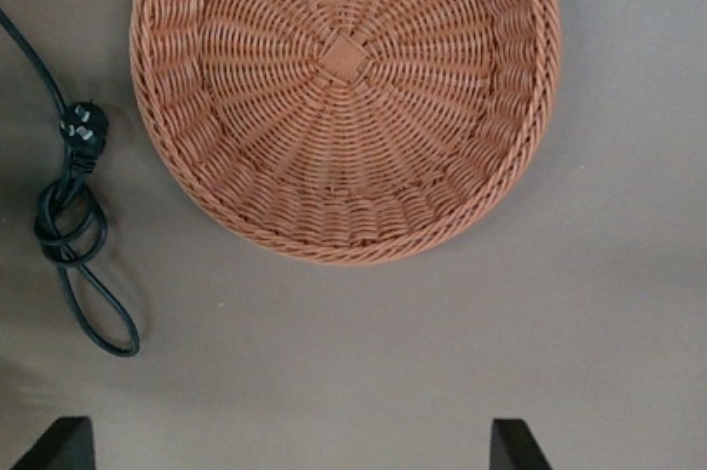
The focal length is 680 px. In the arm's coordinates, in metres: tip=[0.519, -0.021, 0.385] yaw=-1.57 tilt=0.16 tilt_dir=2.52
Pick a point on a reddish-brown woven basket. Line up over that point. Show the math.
Reddish-brown woven basket: at (345, 28)
Where the gripper would land: (373, 140)
Error right in the image ≈ -0.021 m
Error up in the image ≈ 0.083 m
Image right, in the arm's axes = (cos(yaw), sin(yaw)) = (cos(-1.57), sin(-1.57)) = (0.001, -1.000)
Image up, in the arm's axes = (-sin(yaw), cos(yaw)) = (1.000, 0.001)
Move = error right * image right + error up * image up = -0.021 * (0.001, -1.000) + 0.083 * (1.000, 0.001) = (0.083, 0.021) m
New position = tip + move = (0.519, -0.021) + (0.083, 0.021) = (0.602, 0.000) m
Distance to move = sqrt(0.083^2 + 0.021^2) = 0.086 m
Already lined up (within 0.02 m)? 0.086 >= 0.02, so no
